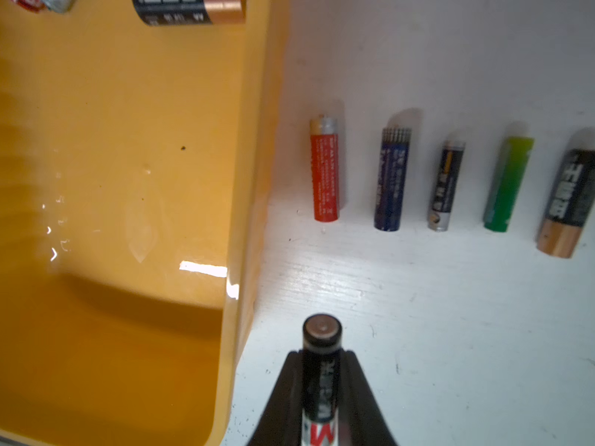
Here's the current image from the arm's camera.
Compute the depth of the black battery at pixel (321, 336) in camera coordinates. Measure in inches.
3.1 inches.

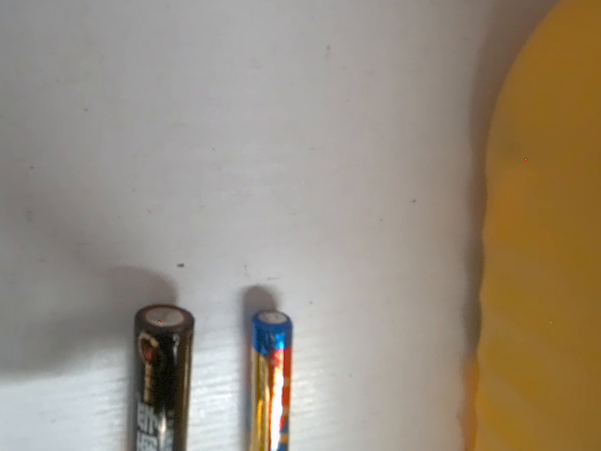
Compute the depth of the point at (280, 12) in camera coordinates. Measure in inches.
4.0 inches.

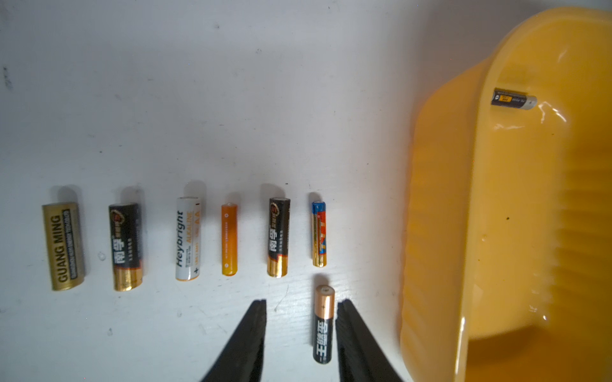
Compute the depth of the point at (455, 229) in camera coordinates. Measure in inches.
4.3 inches.

